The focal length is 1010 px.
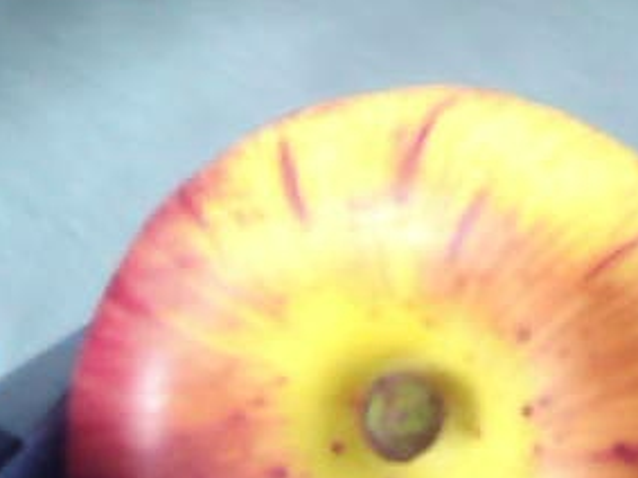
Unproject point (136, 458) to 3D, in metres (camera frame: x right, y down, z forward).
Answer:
(-0.019, 0.022, 0.111)

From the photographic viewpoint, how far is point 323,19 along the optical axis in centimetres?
34.5

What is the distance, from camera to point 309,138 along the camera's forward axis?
119 mm

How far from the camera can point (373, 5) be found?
0.34 m

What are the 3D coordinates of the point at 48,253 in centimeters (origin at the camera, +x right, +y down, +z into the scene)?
(-8.7, 0.4, 34.5)

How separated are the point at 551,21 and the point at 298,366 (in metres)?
0.26

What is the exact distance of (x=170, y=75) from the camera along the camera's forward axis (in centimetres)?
34.9

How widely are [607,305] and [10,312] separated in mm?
271

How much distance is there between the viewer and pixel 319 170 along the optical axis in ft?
0.38

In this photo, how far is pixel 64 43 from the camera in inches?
14.04

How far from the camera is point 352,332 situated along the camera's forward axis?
0.11 m

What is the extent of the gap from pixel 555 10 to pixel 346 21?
7.2cm

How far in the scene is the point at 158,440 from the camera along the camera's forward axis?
0.363ft

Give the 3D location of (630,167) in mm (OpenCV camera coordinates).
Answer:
(36, -8, 114)

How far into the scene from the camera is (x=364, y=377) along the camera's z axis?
0.354 feet

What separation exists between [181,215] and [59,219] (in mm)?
236

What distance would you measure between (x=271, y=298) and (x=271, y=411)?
1.1cm
